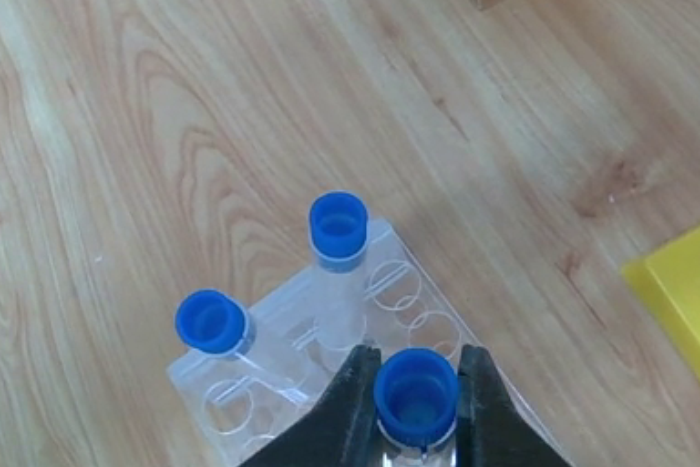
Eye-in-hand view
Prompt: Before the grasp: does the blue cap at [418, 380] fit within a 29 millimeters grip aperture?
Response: Yes.

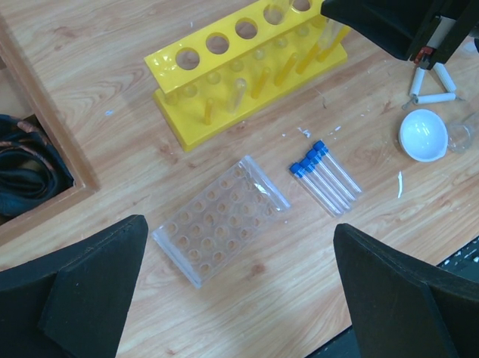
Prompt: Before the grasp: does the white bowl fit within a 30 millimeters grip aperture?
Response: No.

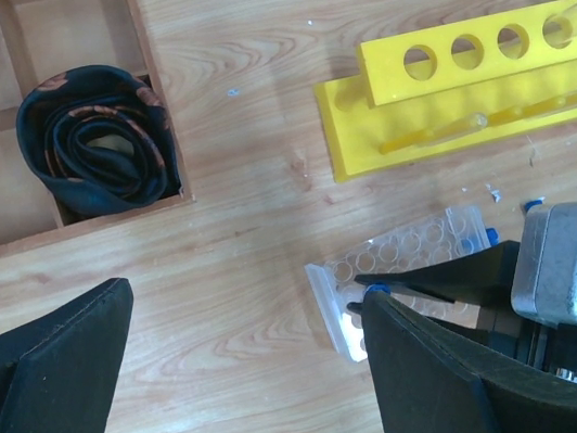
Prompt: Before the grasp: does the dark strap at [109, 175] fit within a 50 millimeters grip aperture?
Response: No.

